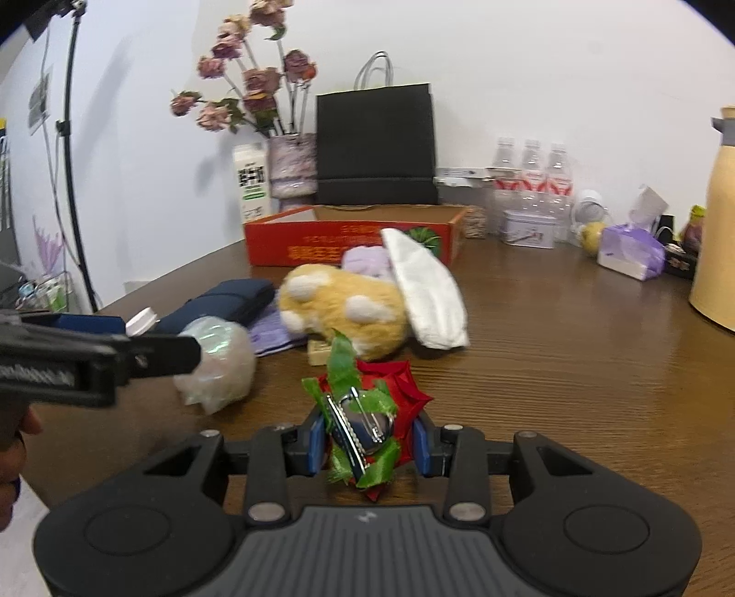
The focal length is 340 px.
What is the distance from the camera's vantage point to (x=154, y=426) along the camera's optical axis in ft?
0.64

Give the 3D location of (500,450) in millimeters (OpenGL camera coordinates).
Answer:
(38, -34, -89)

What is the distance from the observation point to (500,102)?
58.8cm

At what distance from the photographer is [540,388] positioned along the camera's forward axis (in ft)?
0.71

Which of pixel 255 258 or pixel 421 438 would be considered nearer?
pixel 421 438

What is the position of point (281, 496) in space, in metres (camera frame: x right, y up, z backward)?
(-0.018, -0.033, -0.062)

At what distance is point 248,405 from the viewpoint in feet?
0.71

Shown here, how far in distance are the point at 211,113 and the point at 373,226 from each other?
0.47m

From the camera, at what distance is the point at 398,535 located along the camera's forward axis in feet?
0.16

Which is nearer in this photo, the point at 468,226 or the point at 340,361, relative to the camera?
the point at 340,361

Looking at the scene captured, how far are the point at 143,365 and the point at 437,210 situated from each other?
0.58 metres

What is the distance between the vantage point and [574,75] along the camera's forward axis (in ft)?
1.62

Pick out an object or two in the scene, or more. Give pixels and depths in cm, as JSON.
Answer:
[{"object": "red fabric rose", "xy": [395, 381], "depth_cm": 12.9}, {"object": "wooden table", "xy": [574, 368], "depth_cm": 23.4}]

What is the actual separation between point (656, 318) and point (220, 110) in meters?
0.84

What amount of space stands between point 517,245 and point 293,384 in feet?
1.77

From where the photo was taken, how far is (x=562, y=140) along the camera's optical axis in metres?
0.58

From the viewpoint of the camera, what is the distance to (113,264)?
1.14 meters

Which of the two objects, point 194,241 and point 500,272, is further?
point 194,241
